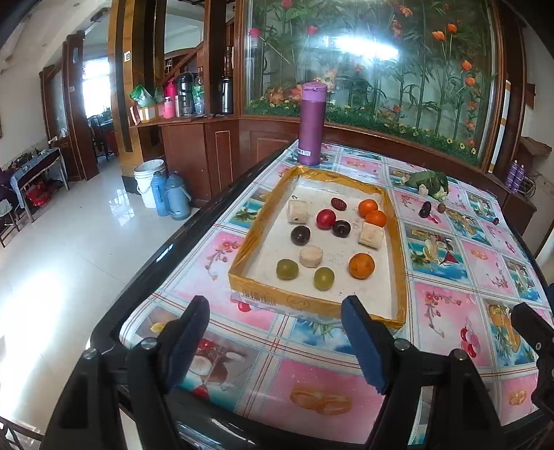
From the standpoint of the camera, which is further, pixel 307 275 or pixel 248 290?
pixel 307 275

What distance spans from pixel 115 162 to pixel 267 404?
13.401 feet

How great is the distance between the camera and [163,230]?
1.525 meters

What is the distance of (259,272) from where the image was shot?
10.30 inches

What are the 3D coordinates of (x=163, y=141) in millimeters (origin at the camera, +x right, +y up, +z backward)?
(-872, 667, -1485)

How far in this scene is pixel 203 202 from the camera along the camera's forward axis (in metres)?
1.698

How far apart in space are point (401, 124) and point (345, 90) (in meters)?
0.422

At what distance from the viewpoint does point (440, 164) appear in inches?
44.15

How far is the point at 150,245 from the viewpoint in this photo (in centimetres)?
138.9

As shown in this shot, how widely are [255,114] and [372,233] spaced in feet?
4.501

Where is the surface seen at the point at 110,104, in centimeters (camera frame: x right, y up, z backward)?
(-162.0, 123.2, -148.4)

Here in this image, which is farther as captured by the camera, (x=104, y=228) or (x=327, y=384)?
(x=104, y=228)

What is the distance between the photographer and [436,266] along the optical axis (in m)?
0.279

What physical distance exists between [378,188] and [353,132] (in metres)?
1.025

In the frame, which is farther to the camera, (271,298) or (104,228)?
(104,228)

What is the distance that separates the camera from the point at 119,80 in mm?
1310

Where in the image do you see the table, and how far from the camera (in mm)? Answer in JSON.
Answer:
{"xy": [440, 305], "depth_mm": 219}

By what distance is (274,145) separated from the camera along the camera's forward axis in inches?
57.24
